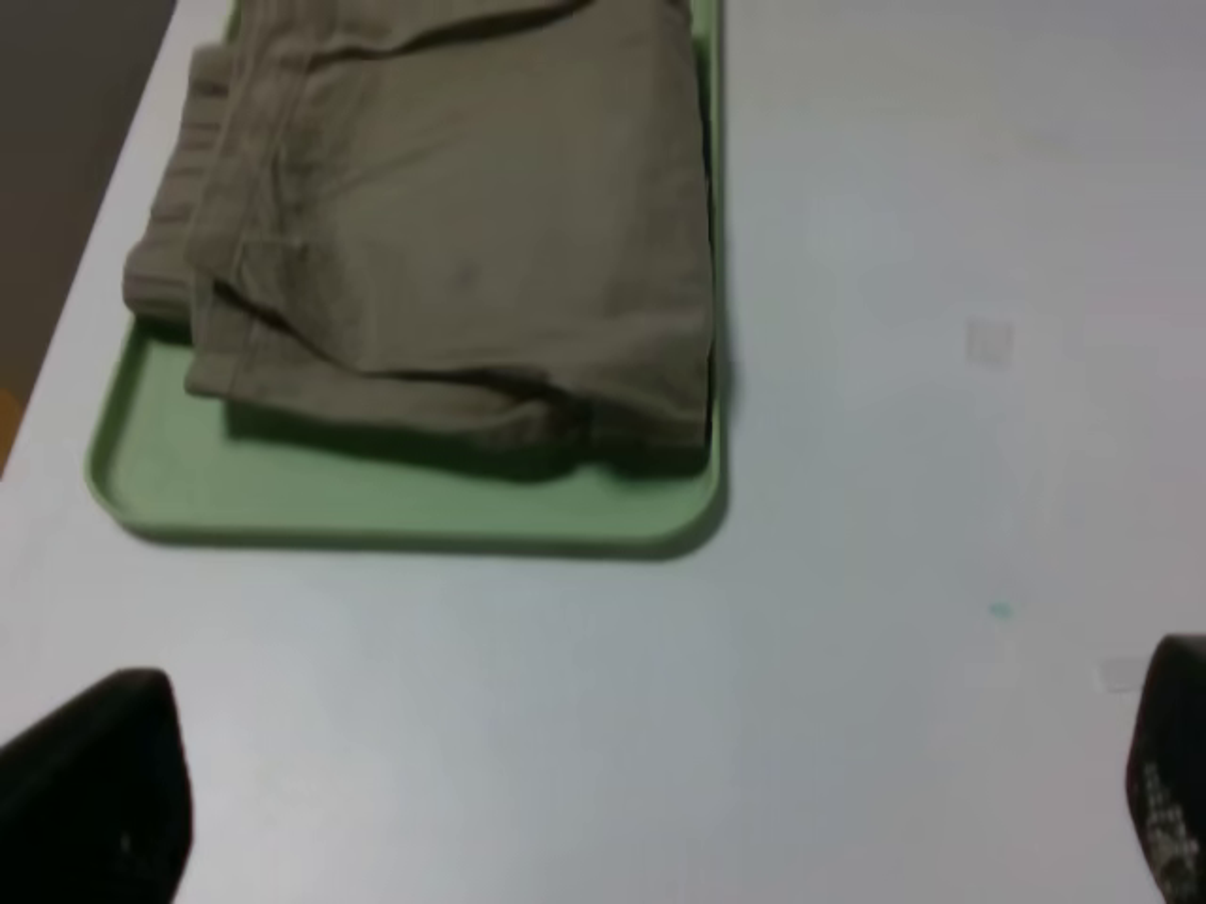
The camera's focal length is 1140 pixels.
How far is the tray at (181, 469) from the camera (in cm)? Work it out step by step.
Actual size ≈ 26.8 cm
Edge pixels: (99, 425), (723, 509)
Size in pixels = sqrt((723 - 99)^2 + (509 - 425)^2) = 630 px
Depth = focal length * actual size / size in pixels = 1140 * 26.8 / 630 = 48.5 cm
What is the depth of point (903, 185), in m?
0.570
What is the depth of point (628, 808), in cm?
40.9
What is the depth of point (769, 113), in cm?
59.9
